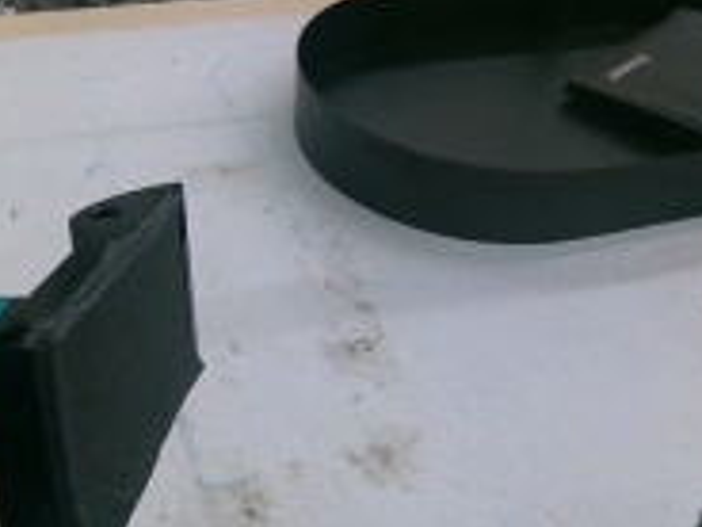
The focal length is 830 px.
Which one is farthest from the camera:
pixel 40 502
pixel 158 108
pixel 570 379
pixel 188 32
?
pixel 188 32

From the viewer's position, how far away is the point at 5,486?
7.5 cm

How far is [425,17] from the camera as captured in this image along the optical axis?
1.230 feet

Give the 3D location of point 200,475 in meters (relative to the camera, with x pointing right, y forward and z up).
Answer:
(-0.036, 0.206, -0.051)

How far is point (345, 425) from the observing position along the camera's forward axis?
22.0 cm

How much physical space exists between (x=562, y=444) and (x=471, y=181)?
0.091 metres

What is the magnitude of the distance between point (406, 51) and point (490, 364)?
0.619 feet

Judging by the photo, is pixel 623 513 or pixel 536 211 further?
pixel 536 211

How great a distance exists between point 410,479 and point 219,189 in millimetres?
135

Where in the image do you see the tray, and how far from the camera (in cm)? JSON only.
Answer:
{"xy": [509, 177], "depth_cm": 26.4}

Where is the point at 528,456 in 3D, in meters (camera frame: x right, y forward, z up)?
(0.046, 0.214, -0.050)

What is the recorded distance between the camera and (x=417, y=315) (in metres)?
0.253

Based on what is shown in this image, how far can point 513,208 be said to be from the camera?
0.891 ft

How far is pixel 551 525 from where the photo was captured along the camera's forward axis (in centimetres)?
19.9

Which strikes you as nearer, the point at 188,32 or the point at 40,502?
the point at 40,502

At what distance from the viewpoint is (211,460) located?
21.0 cm

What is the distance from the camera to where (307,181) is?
305 millimetres

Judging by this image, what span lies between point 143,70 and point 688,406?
0.851ft
